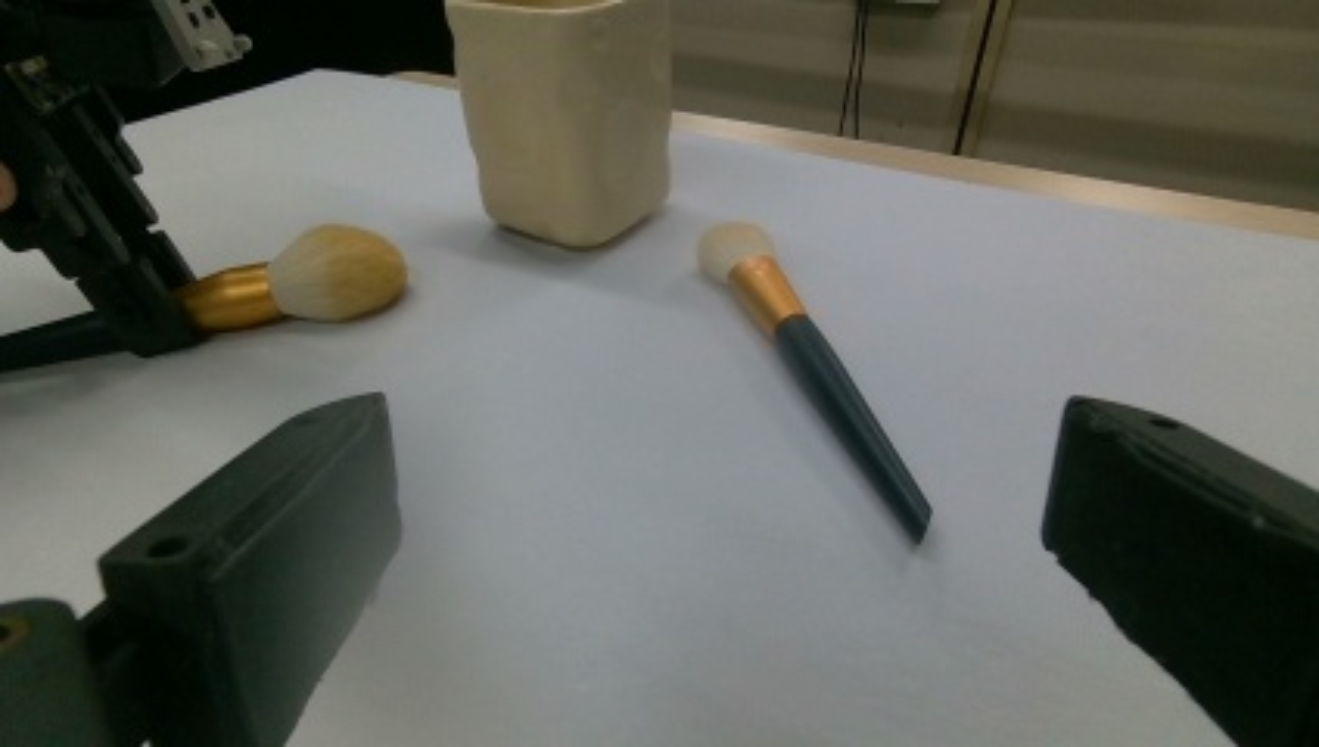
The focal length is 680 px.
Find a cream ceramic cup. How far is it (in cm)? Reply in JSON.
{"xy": [561, 60], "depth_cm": 27.3}
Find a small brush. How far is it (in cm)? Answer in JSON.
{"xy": [738, 263], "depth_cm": 29.2}
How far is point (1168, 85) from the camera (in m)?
1.20
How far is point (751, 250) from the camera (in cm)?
29.5
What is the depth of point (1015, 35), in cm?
126.4
